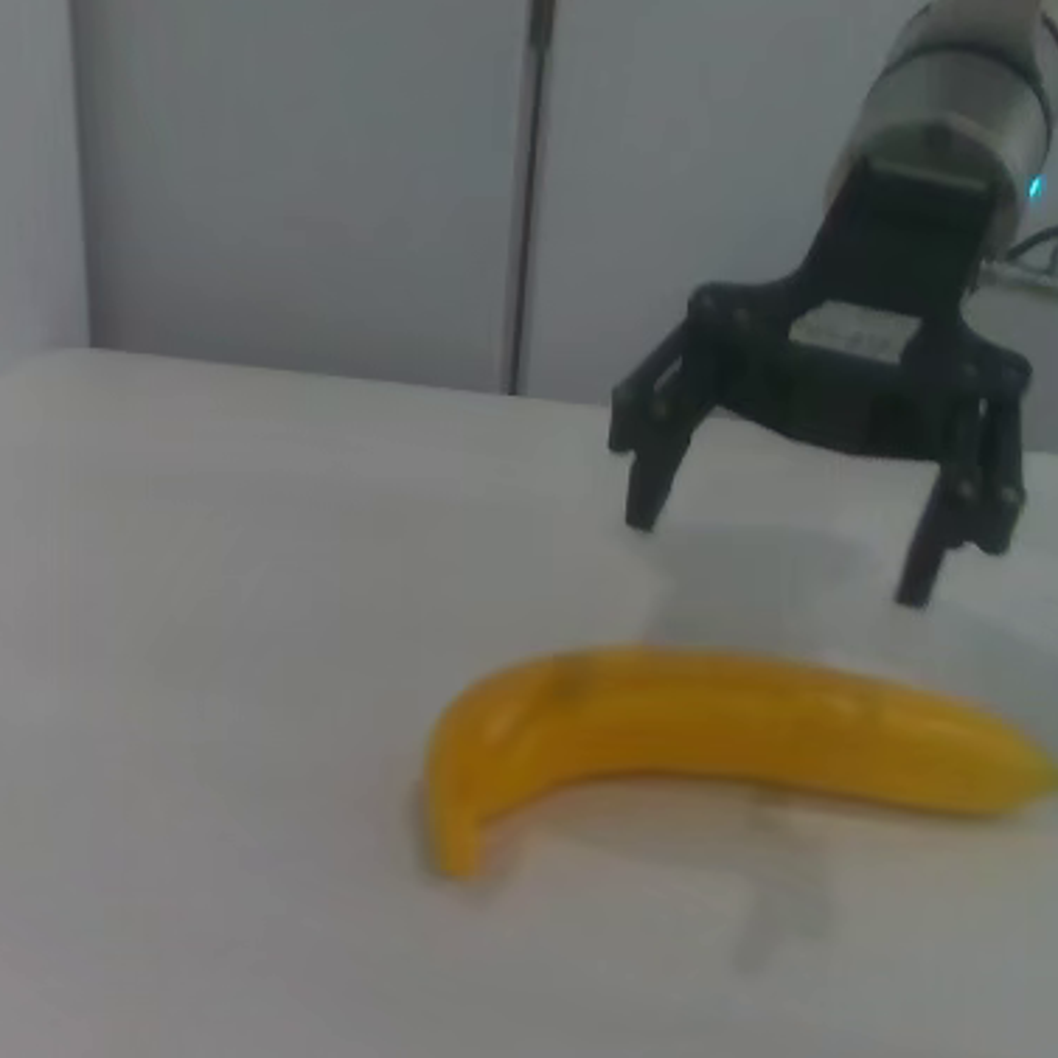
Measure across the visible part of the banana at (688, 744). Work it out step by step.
Physical size ≈ 16.2 cm
Endpoints: (422, 775), (980, 711)
Size in the image = √((980 − 422)² + (775 − 711)²) = 562 px
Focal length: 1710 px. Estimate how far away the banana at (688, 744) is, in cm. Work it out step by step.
Depth = focal length × physical size / size in the image = 1710 × 16.2 / 562 = 49.3 cm
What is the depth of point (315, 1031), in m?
0.391
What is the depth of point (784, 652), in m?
0.589
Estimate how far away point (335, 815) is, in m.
0.478
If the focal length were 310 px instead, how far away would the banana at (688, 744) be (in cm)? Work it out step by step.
Depth = focal length × physical size / size in the image = 310 × 16.2 / 562 = 8.9 cm
